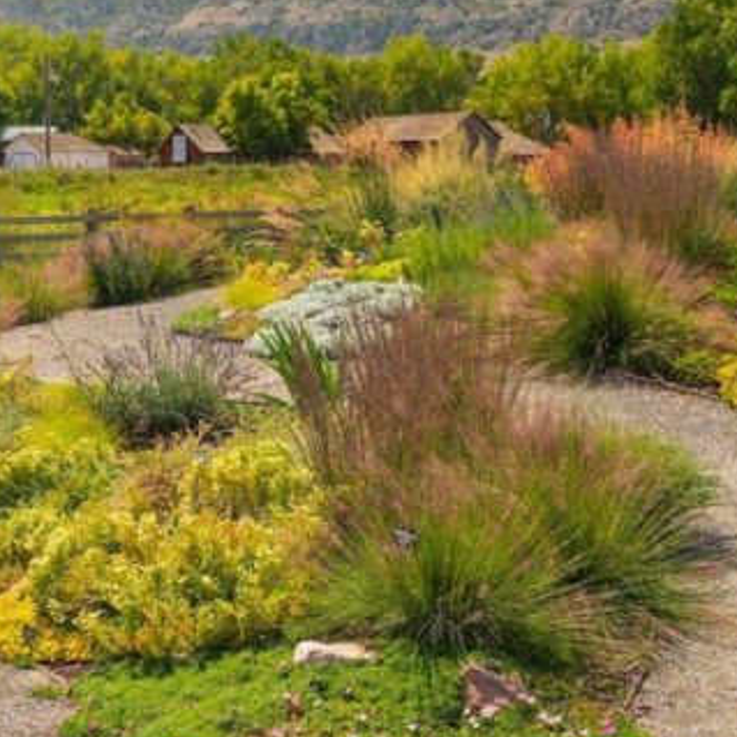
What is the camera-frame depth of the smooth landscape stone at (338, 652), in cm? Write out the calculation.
Edges: (292, 651), (375, 652)
True size across the line of sight ~ 33.1 cm
Apparent size = sqrt((375 - 292)**2 + (652 - 651)**2) = 83 px
Focal length ~ 1370 px
Depth = focal length * true size / apparent size = 1370 * 33.1 / 83 = 546.3 cm
